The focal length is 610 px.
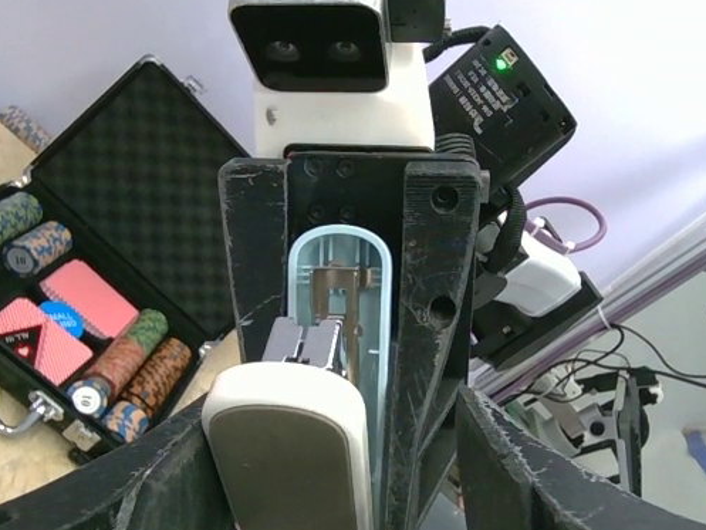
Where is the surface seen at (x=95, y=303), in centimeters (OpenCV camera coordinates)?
(-28.9, 4.4, 69.9)

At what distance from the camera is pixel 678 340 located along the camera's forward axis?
7.430ft

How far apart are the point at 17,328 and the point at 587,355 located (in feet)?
2.58

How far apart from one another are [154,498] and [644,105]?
0.84 metres

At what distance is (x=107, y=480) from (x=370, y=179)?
0.410 ft

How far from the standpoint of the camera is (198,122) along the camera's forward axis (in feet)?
2.44

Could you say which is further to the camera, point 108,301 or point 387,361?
point 108,301

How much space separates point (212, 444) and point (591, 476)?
0.07 m

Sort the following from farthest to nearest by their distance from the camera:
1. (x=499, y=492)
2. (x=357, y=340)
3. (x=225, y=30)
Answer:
1. (x=225, y=30)
2. (x=357, y=340)
3. (x=499, y=492)

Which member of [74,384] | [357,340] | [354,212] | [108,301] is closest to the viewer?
[357,340]

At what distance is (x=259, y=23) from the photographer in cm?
16.8

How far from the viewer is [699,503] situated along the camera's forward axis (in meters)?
2.68

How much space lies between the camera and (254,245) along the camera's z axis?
7.30 inches

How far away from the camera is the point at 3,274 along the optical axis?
25.29 inches

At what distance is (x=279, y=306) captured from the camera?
18.3 centimetres

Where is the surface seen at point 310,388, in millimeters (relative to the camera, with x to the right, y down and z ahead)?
(-7, 21, 103)

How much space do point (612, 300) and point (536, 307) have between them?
0.38 meters

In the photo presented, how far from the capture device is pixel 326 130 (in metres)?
0.20

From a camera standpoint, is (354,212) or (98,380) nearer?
(354,212)

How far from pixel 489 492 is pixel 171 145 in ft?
2.33

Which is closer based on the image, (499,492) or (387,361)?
(499,492)

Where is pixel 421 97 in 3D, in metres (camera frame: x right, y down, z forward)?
(0.022, -0.052, 0.193)

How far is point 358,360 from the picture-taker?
0.17 metres
